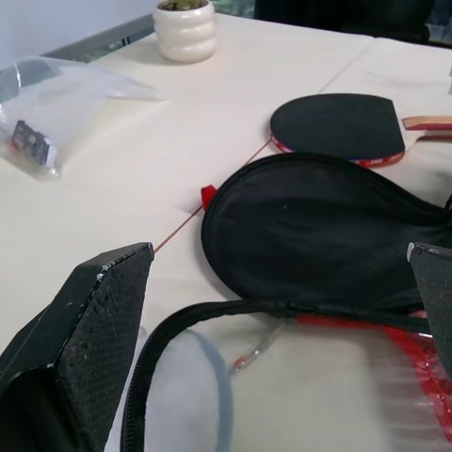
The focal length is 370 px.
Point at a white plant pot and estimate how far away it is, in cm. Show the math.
Position in the image: (183, 31)
Edge pixels: (154, 32), (216, 32)
Size in the image = 216 - 154 = 62 px
Actual size ≈ 9.3 cm
Depth = focal length × actual size / size in the image = 370 × 9.3 / 62 = 55.5 cm
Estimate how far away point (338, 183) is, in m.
0.34
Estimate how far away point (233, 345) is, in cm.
23.9
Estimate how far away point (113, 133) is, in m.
0.43
